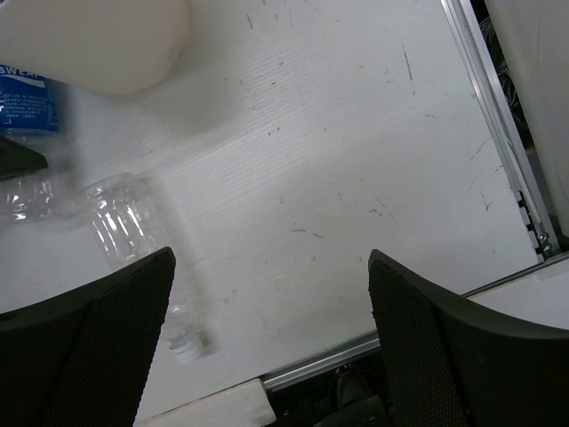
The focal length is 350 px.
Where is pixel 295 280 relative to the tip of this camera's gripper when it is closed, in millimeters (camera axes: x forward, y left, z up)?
(251, -19, -54)

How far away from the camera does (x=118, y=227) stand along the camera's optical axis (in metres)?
0.401

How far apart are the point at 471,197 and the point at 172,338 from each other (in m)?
0.361

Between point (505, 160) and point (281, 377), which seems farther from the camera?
point (281, 377)

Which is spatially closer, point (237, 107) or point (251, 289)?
point (237, 107)

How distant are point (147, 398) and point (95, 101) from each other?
357 millimetres

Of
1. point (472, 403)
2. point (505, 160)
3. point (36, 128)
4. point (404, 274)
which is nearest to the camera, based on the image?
point (472, 403)

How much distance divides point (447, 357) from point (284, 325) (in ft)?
1.140

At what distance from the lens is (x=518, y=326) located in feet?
0.234

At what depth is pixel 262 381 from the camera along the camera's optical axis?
1.370 ft

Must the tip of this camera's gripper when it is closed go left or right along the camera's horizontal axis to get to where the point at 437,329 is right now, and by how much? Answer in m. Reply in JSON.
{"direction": "right", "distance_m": 0.041}

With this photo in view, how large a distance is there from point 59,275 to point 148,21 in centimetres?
30.6

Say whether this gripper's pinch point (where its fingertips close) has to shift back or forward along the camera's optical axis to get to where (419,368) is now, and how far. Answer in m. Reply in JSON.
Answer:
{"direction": "back", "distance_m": 0.058}

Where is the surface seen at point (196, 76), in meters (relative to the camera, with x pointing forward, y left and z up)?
(0.377, 0.096, 0.154)

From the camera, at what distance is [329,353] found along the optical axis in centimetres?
40.9

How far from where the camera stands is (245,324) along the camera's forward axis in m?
0.409

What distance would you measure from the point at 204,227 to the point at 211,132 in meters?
0.106

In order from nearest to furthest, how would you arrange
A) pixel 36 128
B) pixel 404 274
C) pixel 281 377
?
pixel 404 274
pixel 36 128
pixel 281 377

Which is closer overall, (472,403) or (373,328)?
(472,403)

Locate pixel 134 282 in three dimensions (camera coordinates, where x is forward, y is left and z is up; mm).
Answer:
(112, 48, -21)

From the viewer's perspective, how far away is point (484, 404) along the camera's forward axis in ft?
0.212

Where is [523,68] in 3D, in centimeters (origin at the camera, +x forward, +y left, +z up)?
(36.7, -25.5, 16.0)

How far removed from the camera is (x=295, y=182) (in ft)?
1.269

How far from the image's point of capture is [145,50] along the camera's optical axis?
12.09 inches

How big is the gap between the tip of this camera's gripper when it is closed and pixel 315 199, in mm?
245

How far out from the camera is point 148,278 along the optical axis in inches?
4.85

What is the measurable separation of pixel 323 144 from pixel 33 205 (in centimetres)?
34.3
